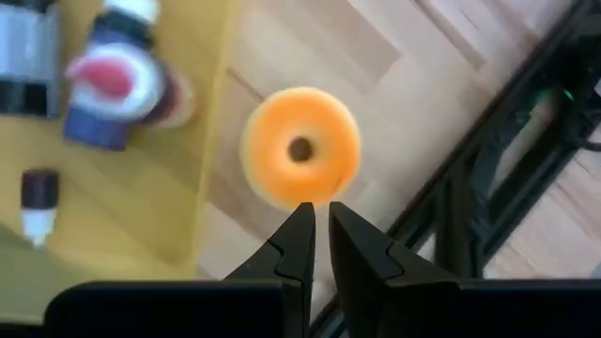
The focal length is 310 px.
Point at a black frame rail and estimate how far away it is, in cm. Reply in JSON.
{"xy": [472, 215], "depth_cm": 18.9}
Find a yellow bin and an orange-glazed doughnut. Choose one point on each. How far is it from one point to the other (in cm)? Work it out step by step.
Yellow bin: pixel (124, 238), depth ≈ 21.9 cm
Orange-glazed doughnut: pixel (301, 140), depth ≈ 21.0 cm
Difference in the image plane ≈ 14.6 cm
Depth difference = 21.9 - 21.0 = 0.9 cm
Total distance = √(difference in the image plane² + depth difference²) = √(14.6² + 0.9²) = 14.6 cm
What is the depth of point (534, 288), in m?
0.035
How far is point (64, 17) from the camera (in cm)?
19.2
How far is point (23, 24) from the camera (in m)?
0.178
